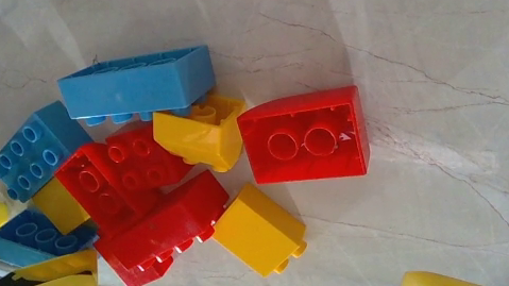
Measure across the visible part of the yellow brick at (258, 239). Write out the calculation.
Physical size ≈ 3.5 cm
Edges: (242, 261), (281, 208)
Apparent size = √((281 - 242)² + (261 - 208)²) = 66 px
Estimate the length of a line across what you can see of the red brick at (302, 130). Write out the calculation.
Physical size ≈ 3.5 cm
Edges: (297, 96), (311, 179)
Apparent size = √((311 - 297)² + (179 - 96)²) = 84 px
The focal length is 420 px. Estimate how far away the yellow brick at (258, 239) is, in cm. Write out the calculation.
Depth = focal length · physical size / apparent size = 420 · 3.5 / 66 = 22.3 cm
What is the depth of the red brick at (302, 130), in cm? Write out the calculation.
Depth = focal length · physical size / apparent size = 420 · 3.5 / 84 = 17.5 cm
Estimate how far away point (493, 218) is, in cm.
17.7
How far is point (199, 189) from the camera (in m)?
0.206
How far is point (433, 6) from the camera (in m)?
0.152
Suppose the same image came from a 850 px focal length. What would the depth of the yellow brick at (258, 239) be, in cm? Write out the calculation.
Depth = focal length · physical size / apparent size = 850 · 3.5 / 66 = 45.1 cm
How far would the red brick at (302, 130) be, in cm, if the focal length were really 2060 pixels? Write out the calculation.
Depth = focal length · physical size / apparent size = 2060 · 3.5 / 84 = 85.8 cm
